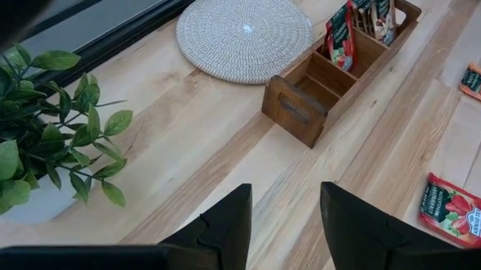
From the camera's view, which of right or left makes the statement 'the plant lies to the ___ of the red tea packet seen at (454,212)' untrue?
right
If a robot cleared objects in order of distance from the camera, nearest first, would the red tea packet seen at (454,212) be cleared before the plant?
no
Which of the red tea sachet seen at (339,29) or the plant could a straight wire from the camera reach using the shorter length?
the plant
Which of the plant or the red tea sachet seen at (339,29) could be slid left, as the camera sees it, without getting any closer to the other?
the plant
